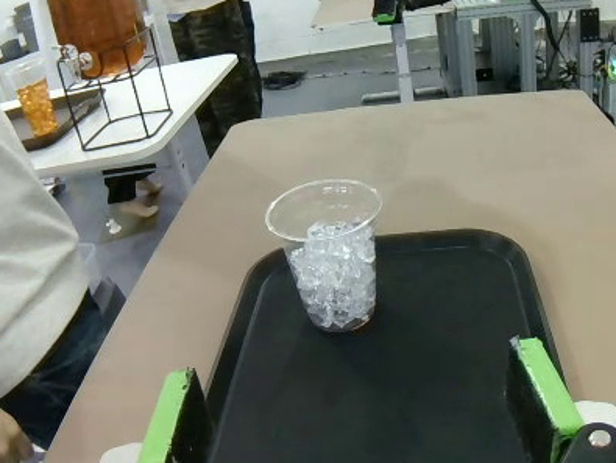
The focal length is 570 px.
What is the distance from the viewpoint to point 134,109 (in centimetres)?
109.4

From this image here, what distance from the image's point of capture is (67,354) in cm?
61.5

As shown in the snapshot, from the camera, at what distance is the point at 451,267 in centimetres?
51.7

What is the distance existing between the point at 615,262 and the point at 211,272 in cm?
40.3

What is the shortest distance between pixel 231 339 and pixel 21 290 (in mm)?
252

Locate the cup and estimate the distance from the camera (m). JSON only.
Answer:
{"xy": [328, 256], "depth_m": 0.431}

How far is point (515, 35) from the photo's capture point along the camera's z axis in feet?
8.39

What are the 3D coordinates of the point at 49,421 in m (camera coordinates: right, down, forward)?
(-0.319, 0.237, 0.621)

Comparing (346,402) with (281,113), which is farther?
(281,113)

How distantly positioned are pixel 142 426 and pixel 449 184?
0.43 metres

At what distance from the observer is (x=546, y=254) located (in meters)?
0.51

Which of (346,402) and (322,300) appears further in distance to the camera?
(322,300)

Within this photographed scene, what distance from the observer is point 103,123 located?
1.06 m

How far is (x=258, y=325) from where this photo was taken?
503mm

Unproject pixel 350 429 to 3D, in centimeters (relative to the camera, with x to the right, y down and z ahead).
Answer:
(2.8, 14.2, 38.9)

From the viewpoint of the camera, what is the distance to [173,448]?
0.377 ft

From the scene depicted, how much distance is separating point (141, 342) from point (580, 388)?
0.38 m

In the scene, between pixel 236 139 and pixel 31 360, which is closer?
pixel 31 360

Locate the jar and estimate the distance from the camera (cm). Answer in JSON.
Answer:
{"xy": [99, 3], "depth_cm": 82.1}
